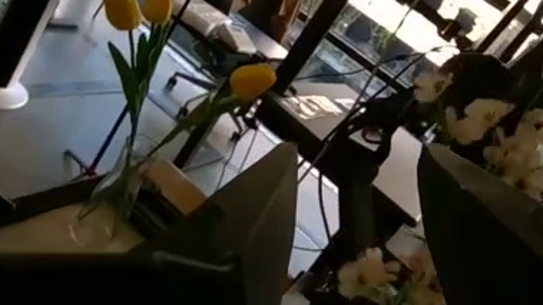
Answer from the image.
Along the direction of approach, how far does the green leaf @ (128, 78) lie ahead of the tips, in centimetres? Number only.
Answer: 37.2
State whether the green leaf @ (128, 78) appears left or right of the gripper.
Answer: left
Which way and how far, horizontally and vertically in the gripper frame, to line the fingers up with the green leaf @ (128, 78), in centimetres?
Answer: 21.2 left; 10.4 down
